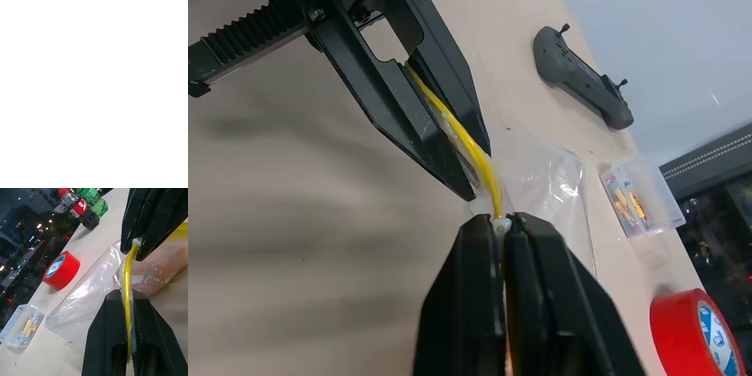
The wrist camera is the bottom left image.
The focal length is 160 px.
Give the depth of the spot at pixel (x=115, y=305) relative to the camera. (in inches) 2.8 in.
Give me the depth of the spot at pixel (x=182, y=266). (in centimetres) 17.8 cm.
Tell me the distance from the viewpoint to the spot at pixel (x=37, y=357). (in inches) 12.4 in.
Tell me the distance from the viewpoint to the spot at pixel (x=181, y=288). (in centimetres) 17.1 cm.
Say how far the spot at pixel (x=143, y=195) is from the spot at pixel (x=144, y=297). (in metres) 0.046 m.
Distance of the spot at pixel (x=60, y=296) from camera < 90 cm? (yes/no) Yes.
